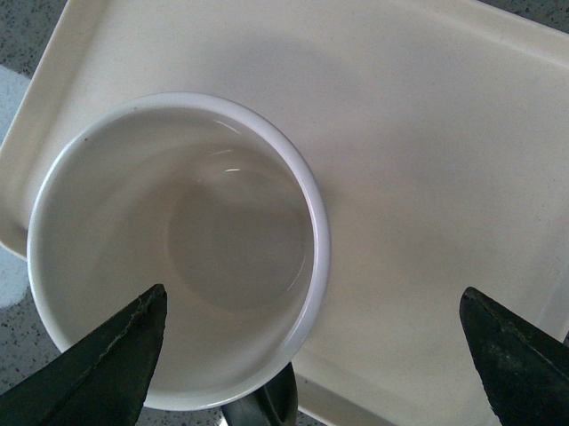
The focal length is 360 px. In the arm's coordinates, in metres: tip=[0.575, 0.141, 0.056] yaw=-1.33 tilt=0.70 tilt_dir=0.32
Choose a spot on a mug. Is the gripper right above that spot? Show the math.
Mug: at (182, 193)
Going straight down, the gripper lands at: (312, 296)
Gap right in the picture ≈ -0.066 m
Gap up in the picture ≈ 0.048 m
Picture right, in the arm's axes = (cos(yaw), sin(yaw)) = (cos(-1.33), sin(-1.33)) = (0.238, -0.971)
Picture up, in the arm's axes = (-sin(yaw), cos(yaw)) = (0.971, 0.238)
Move = gap right × picture right + gap up × picture up = -0.066 × (0.238, -0.971) + 0.048 × (0.971, 0.238) = (0.031, 0.076) m
New position = tip + move = (0.575, 0.141) + (0.031, 0.076) = (0.606, 0.217) m
Distance to move = √(0.031² + 0.076²) = 0.082 m
Lined up (within 0.02 m)? 0.082 ≥ 0.02, so no
